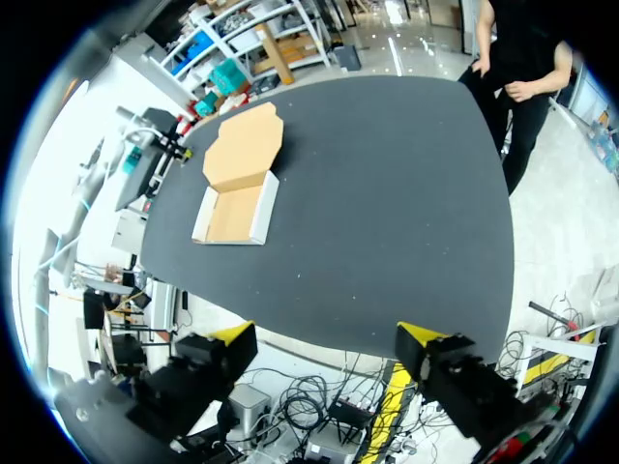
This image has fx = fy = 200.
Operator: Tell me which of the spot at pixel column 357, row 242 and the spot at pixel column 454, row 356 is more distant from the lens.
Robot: the spot at pixel column 357, row 242
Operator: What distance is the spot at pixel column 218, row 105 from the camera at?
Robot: 2043 millimeters
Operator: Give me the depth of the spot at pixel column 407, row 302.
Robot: 271 millimeters
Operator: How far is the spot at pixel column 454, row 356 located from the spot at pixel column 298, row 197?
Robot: 365 millimeters
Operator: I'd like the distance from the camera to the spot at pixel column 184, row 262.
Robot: 465 millimeters
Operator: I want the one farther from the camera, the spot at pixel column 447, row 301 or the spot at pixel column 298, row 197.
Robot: the spot at pixel column 298, row 197
